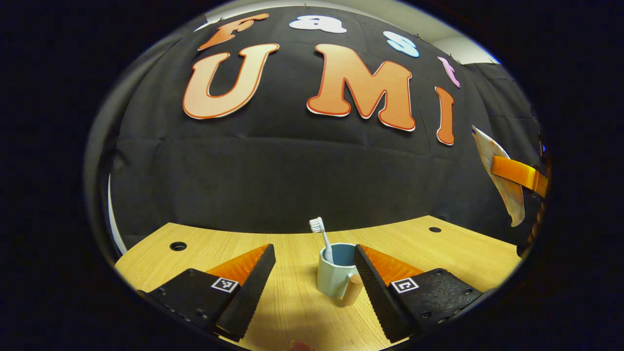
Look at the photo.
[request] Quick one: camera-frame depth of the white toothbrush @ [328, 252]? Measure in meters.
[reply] About 0.224 m.
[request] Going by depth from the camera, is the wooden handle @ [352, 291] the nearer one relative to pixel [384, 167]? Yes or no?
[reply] yes
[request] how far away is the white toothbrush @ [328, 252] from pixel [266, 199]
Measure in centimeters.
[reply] Roughly 26.0 cm.
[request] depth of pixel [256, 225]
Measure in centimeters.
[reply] Pixel [256, 225] sits about 43.7 cm away.
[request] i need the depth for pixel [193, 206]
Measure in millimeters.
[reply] Somewhere near 382 mm.
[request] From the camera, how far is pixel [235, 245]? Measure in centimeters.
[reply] I'd say 35.8 cm.
